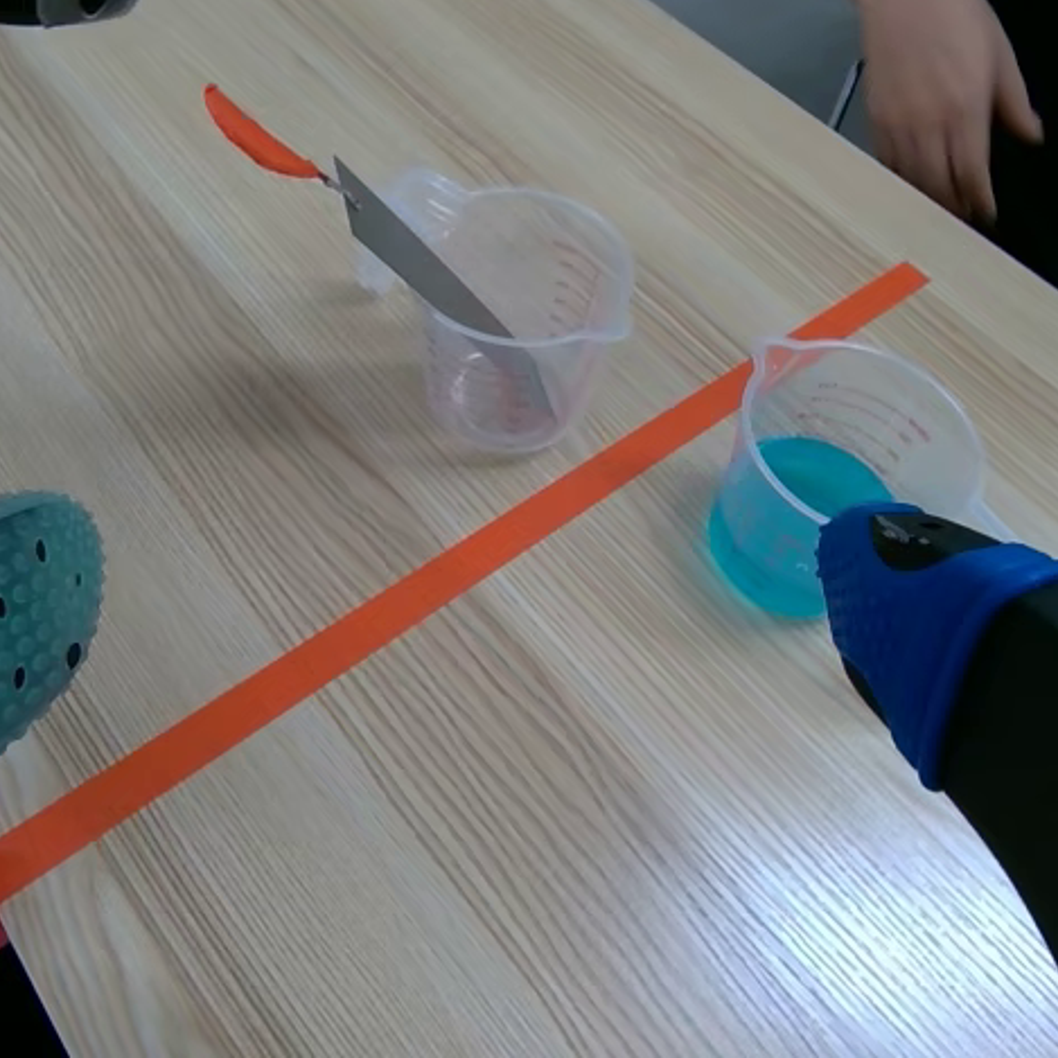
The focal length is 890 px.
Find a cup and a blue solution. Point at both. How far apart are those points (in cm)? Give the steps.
Cup: pixel (553, 269), depth ≈ 40.2 cm
Blue solution: pixel (833, 481), depth ≈ 38.9 cm
Offset in the image plane ≈ 15.7 cm
Depth offset = 40.2 - 38.9 = 1.3 cm
Straight-line distance = sqrt(offset in the image plane^2 + depth offset^2) = sqrt(15.7^2 + 1.3^2) = 15.8 cm
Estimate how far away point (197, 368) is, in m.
0.413
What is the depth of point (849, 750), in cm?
35.3
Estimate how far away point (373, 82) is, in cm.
54.6
